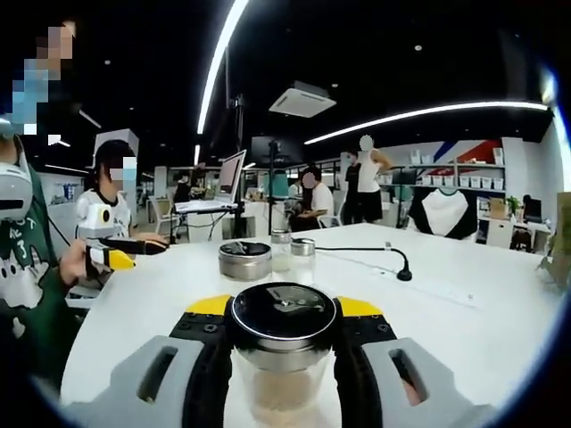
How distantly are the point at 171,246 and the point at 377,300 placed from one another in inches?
23.84

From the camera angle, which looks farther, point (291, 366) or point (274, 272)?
point (274, 272)

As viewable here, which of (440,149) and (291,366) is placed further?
(440,149)

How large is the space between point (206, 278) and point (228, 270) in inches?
9.40

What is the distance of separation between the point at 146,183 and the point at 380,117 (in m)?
5.99

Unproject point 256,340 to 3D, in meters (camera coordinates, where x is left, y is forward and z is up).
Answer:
(0.012, 0.068, -0.054)

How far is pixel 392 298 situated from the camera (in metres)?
0.27

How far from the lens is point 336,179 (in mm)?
5567

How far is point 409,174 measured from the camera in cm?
301.7

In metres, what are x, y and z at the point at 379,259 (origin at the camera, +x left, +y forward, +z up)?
(-0.273, 0.477, -0.127)

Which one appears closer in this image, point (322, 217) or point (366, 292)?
point (366, 292)

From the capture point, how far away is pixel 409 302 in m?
0.25

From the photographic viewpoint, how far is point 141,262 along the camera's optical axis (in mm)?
383

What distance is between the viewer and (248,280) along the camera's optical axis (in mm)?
163

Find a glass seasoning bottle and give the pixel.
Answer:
(283, 352)

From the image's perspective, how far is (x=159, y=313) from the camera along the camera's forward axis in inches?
8.41

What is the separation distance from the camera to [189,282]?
33.2 cm

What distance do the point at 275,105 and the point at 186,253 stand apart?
3113 mm
